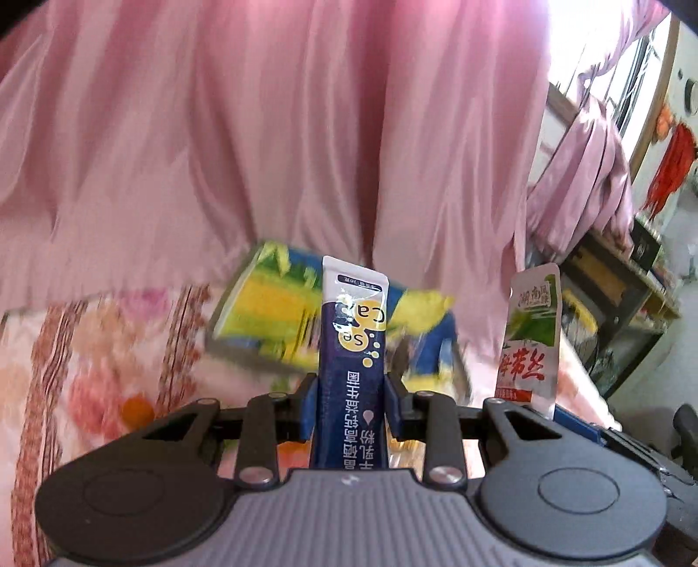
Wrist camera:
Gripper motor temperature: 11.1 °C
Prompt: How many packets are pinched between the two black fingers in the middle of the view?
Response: One packet.

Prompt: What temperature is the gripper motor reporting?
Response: The gripper motor is reporting 11.1 °C.

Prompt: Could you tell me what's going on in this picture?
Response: A black gripper is holding a slim navy packet upright over a table with a cloth on it. Behind it are an open box and a large pink curtain, and a red, white and green packet stands to the right. Further back on the right there is a window and some dark furniture.

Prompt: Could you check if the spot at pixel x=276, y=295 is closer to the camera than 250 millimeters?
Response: No.

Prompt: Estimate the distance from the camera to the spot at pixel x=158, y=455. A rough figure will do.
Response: About 60 millimeters.

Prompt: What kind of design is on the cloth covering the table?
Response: It has a floral design in pinkish tones with brownish decorative bands.

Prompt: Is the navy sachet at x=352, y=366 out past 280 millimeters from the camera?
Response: No.

